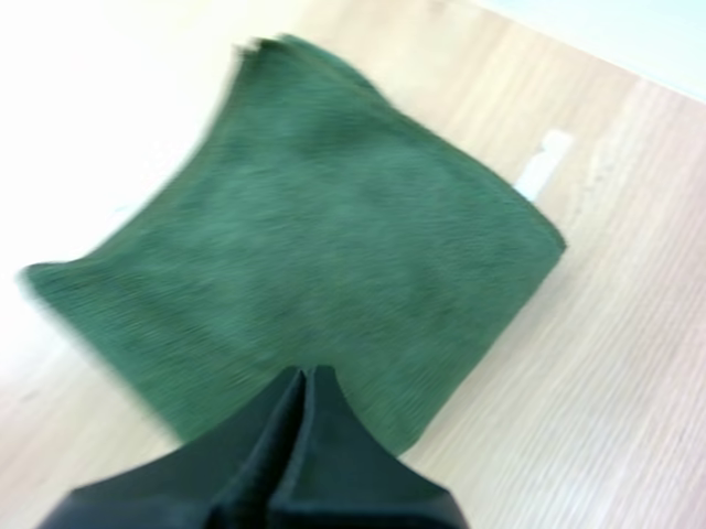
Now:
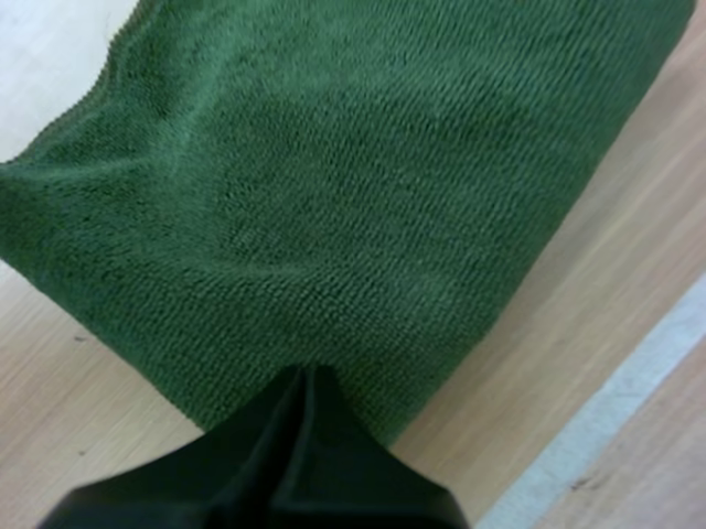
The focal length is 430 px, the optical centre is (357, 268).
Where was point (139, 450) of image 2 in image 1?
[86, 471]
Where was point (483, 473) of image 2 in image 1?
hidden
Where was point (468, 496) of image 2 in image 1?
hidden
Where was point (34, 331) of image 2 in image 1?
out of view
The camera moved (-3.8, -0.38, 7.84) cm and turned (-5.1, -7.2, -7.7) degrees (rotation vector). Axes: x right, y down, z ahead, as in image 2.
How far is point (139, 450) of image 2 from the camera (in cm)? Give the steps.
Match in image 1: (86, 471)
Lens distortion: small
Without the rotation = (86, 471) rotated by (5.1, 7.2, 7.7) degrees = (144, 384)
Disparity in y = 384 − 450 = -66 px
Pixels from centre = 384 − 268 = 116 px
Depth = (focal length × move down − pixels from centre × move ahead) / disparity = (430 × (-0.38) − 116 × 7.84) / (-66) = (-163.4 − 909.44) / (-66) = -1072.84 / (-66) = 16.3 cm
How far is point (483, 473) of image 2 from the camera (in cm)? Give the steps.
Match in image 1: hidden, so can't triangulate
Depth by eye ≈ 14.1 cm
